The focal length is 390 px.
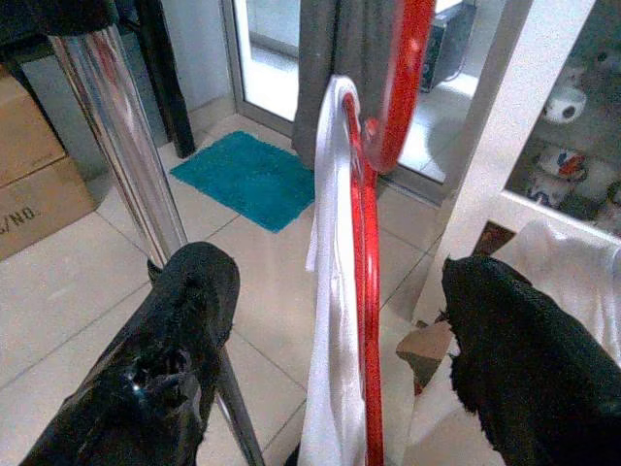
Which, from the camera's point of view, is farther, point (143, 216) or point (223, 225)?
point (223, 225)

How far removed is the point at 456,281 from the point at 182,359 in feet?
0.222

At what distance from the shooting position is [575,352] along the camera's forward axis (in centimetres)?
6.3

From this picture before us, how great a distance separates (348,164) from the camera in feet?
0.602

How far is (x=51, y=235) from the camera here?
1122mm

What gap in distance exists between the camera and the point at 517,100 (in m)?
0.509

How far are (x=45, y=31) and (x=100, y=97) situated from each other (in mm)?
25

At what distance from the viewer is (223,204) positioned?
1.195 meters

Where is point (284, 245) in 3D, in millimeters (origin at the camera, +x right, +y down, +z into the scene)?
(-72, 46, 1095)

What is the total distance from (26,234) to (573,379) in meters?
1.306

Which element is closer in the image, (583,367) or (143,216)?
(583,367)

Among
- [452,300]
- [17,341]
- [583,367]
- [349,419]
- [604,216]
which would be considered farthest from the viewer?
[17,341]

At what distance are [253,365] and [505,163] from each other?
26.18 inches

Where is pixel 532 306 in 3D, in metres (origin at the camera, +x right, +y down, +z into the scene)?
(0.041, 0.014, 0.072)

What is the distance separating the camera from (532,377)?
0.068m

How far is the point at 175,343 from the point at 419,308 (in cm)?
89.4

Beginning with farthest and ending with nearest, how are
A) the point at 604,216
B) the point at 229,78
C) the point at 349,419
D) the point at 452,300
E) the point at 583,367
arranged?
1. the point at 229,78
2. the point at 604,216
3. the point at 349,419
4. the point at 452,300
5. the point at 583,367

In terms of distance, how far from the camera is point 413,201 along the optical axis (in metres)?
1.207

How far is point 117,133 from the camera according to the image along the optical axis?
0.502 feet

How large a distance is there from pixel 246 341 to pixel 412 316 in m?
0.400

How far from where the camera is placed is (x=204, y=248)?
113 millimetres

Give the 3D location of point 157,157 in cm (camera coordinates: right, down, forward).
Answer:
(-6.7, -3.1, 17.3)

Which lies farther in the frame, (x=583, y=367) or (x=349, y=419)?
(x=349, y=419)
